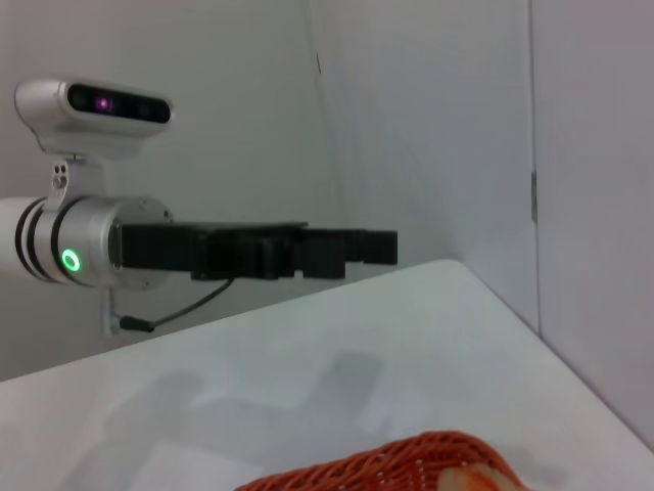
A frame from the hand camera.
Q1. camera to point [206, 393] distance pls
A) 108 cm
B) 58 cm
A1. B

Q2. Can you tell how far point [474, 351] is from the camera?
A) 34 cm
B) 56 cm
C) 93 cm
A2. B

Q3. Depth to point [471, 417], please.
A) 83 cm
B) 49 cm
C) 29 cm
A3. B

